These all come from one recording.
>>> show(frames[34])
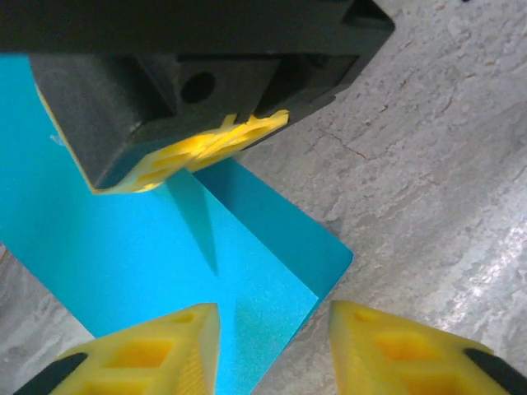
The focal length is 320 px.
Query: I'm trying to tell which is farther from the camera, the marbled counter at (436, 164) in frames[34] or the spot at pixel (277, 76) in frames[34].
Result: The marbled counter at (436, 164) in frames[34]
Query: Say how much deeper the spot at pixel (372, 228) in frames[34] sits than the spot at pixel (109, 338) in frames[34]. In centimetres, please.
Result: 4.6 cm
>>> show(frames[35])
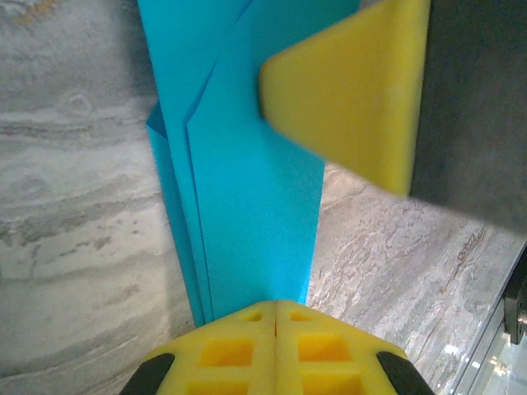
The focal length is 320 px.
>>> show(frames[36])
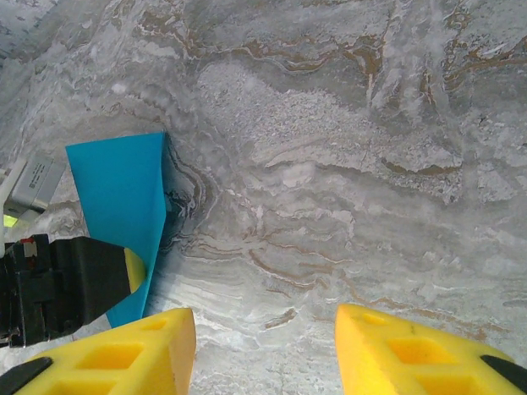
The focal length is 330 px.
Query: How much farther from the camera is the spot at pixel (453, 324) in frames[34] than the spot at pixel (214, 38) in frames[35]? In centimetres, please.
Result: 4.1 cm
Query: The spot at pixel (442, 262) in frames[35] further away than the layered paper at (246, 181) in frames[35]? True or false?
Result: True
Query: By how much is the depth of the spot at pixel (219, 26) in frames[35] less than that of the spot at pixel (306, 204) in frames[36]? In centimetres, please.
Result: 14.2 cm
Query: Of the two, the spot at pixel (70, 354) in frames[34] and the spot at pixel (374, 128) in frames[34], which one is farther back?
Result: The spot at pixel (374, 128) in frames[34]
